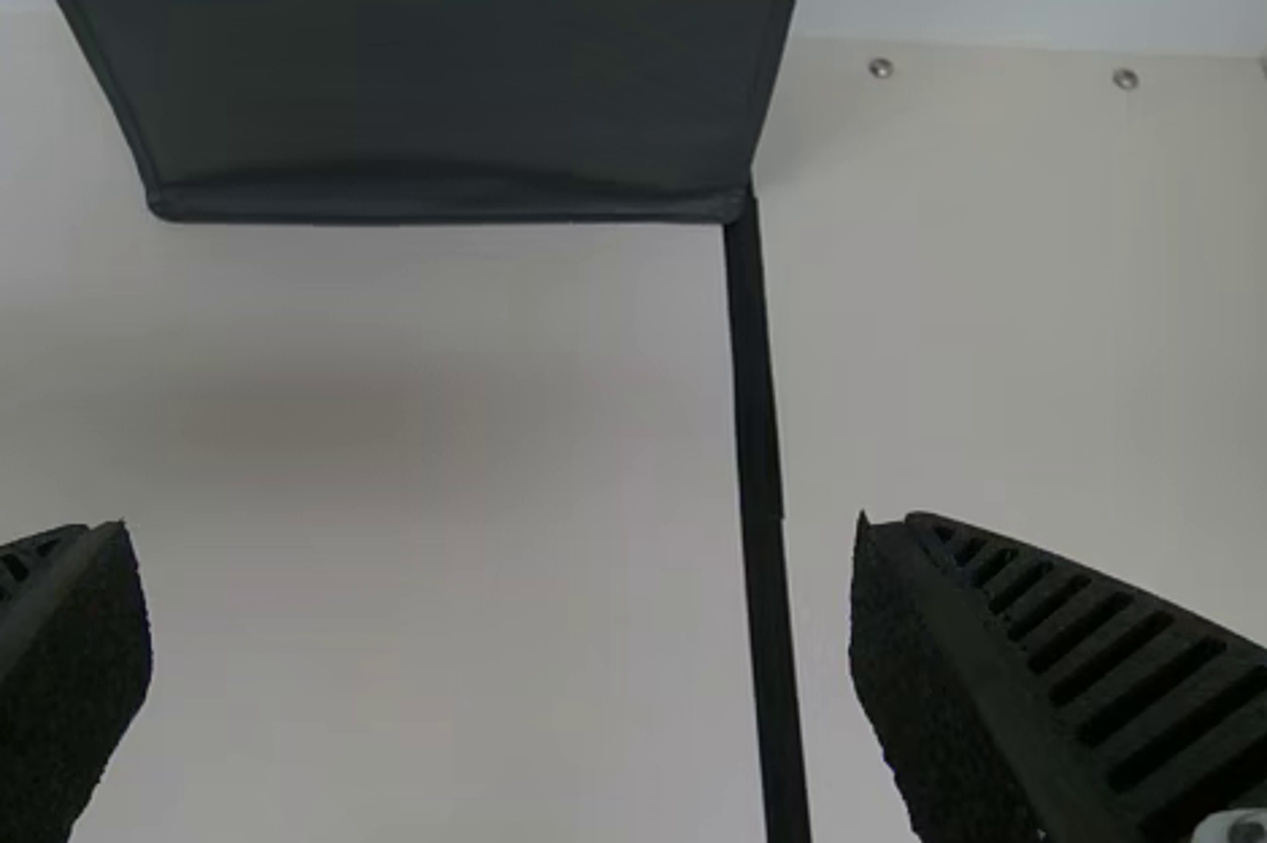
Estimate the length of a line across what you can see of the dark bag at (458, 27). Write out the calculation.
Physical span ≈ 28.8 cm
Edges: (74, 27), (784, 27)
Apparent span = 784 − 74 = 710 px
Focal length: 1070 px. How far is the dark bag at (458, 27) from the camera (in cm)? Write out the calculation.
Distance = focal length × physical span / apparent span = 1070 × 28.8 / 710 = 43.4 cm
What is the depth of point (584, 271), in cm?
52.3
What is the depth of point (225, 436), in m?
0.476
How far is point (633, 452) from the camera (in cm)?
48.3
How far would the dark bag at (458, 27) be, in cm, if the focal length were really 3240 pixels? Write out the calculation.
Distance = focal length × physical span / apparent span = 3240 × 28.8 / 710 = 131.4 cm
